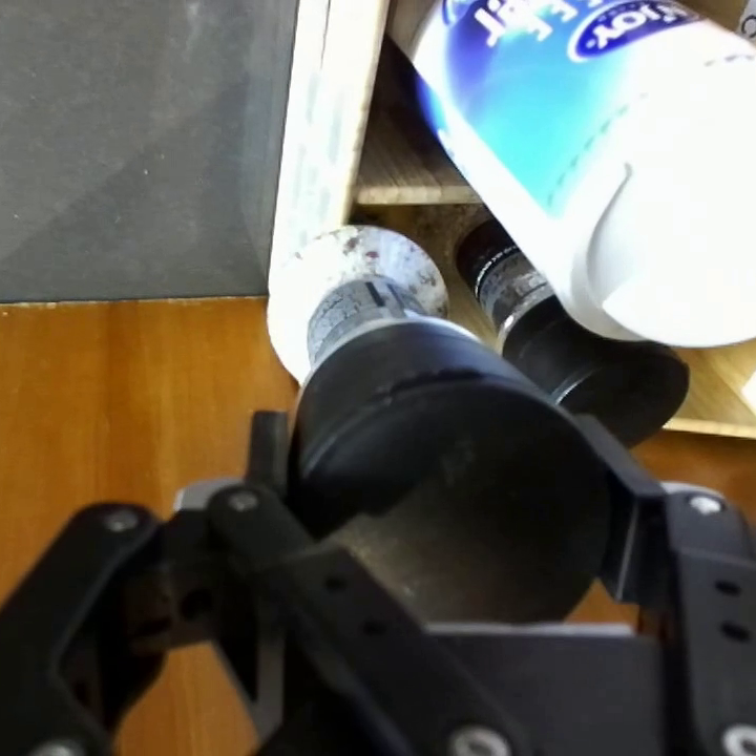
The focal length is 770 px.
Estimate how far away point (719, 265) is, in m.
0.186
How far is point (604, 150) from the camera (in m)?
0.183
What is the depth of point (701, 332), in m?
0.194
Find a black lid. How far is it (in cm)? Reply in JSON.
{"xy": [610, 379], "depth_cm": 28.2}
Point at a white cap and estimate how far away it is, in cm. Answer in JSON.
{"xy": [728, 229], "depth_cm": 18.2}
